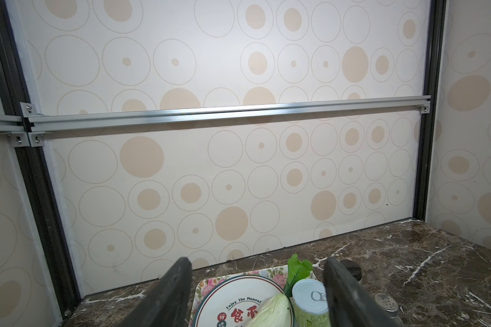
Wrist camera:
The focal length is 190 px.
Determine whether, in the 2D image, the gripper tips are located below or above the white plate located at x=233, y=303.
Above

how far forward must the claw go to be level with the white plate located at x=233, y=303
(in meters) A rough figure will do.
0.18 m

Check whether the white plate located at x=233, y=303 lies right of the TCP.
No

